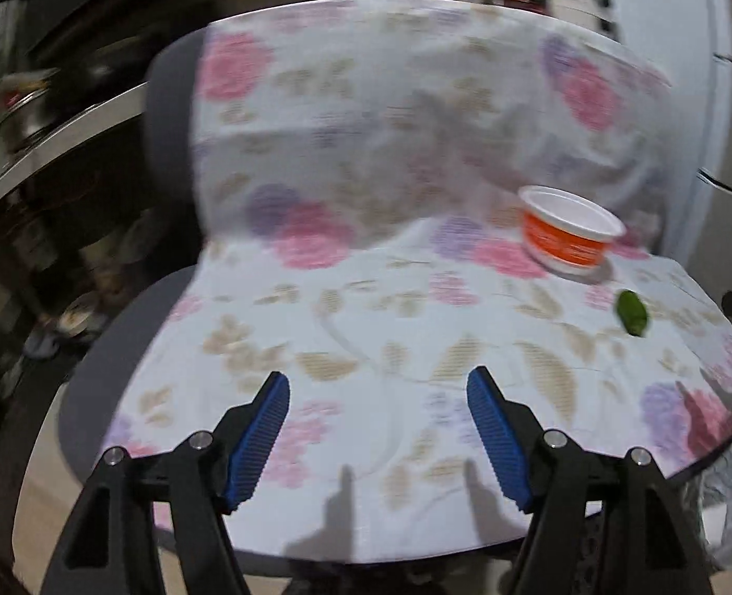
**Question:** Is the separation between the floral cloth at column 378, row 311 and the camera under 60cm? Yes or no?
**Answer:** yes

**Question:** Of pixel column 312, row 186 and the empty cup at column 568, row 234, which one is farther from the camera?
**Answer:** pixel column 312, row 186

**Question:** From the floral cloth at column 378, row 311, how far is the empty cup at column 568, row 234? (Unit: centimeters)
**Answer:** 23.0

